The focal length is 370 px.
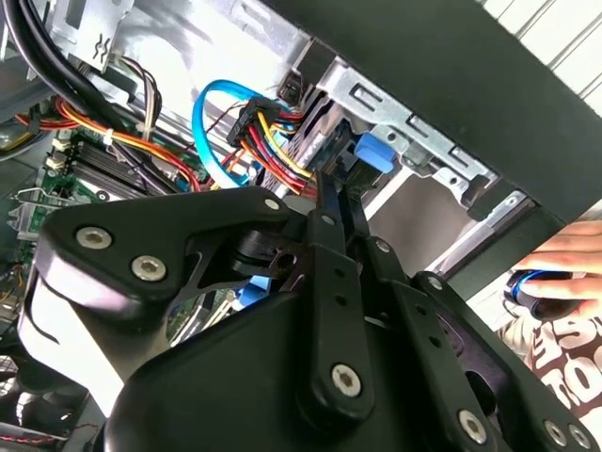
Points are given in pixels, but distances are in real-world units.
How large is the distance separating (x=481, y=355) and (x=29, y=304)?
0.11 meters

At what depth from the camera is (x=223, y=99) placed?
29.9cm

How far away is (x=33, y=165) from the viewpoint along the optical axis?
0.33 m

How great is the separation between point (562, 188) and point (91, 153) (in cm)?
32.1

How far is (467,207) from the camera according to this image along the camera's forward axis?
0.542ft

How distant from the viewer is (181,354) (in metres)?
0.06

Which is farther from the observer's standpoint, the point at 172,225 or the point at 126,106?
the point at 126,106

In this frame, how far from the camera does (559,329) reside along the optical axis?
1.982ft

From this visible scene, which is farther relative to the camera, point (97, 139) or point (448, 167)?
point (97, 139)

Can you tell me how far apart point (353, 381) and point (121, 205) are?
6.1 cm

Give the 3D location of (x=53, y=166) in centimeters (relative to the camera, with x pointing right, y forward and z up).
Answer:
(-19.9, 29.7, 4.6)

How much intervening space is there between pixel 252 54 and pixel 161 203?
228 millimetres

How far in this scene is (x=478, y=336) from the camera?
0.10 meters

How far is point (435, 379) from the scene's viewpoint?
7.1 cm

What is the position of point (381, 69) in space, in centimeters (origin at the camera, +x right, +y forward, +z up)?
(2.7, 12.3, 5.1)

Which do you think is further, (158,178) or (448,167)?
(158,178)

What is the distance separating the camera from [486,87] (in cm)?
12.5
